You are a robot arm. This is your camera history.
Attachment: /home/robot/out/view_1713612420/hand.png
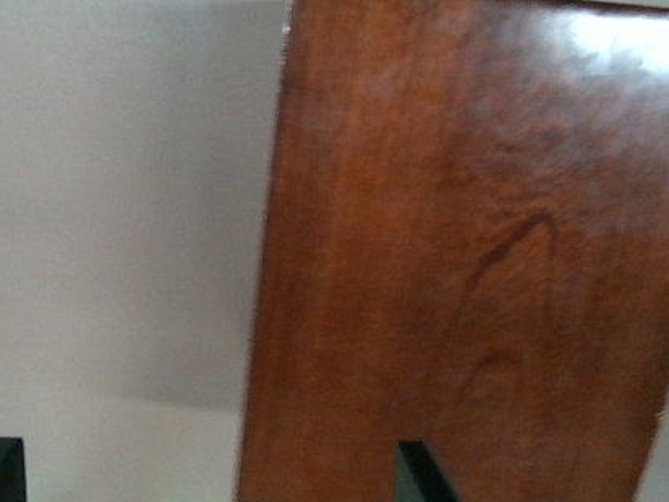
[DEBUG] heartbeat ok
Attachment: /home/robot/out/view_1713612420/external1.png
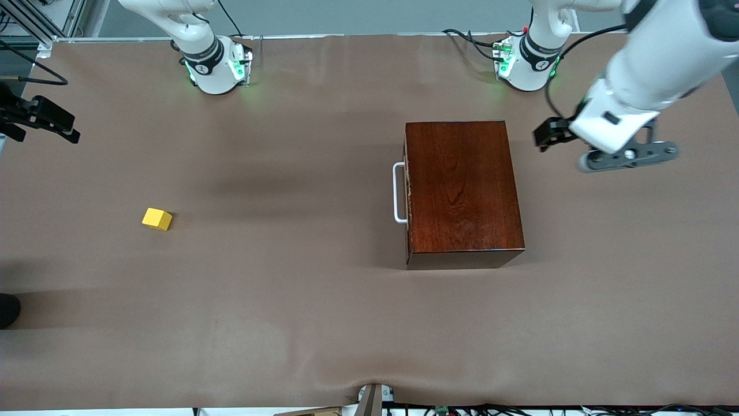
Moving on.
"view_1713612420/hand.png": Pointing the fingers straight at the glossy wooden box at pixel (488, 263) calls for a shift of 150 mm to the right and 28 mm up.
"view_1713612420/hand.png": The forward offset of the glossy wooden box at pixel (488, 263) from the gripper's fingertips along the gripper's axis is 204 mm.
